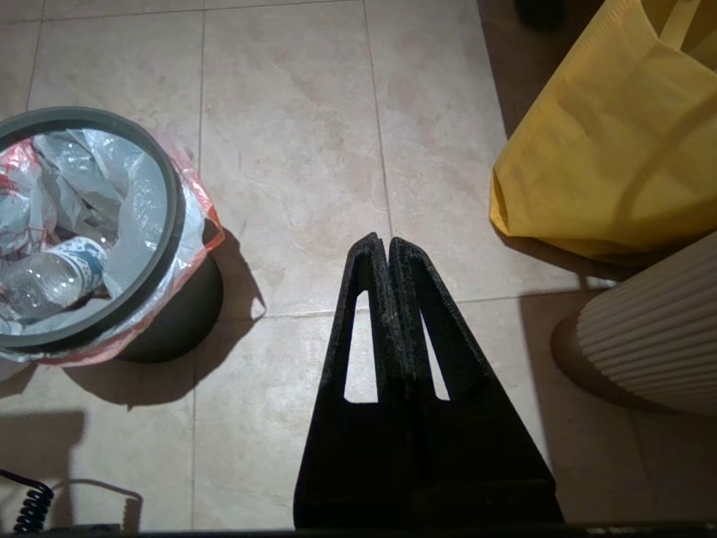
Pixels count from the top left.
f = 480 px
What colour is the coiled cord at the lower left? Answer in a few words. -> Black
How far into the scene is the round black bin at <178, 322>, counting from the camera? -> 23.6 in from the camera.
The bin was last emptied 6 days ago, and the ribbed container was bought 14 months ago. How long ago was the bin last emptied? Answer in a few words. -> 6 days ago
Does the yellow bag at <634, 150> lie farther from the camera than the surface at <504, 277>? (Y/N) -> N
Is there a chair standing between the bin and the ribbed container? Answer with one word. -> No
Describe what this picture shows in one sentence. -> A black gripper points over a beige tiled floor, with a lined bin holding a plastic bottle on the left and a yellow bag and a pale ribbed container on the right.
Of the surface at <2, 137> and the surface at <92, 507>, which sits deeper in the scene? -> the surface at <92, 507>
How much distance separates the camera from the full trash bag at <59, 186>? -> The full trash bag at <59, 186> sits about 21.0 in away.
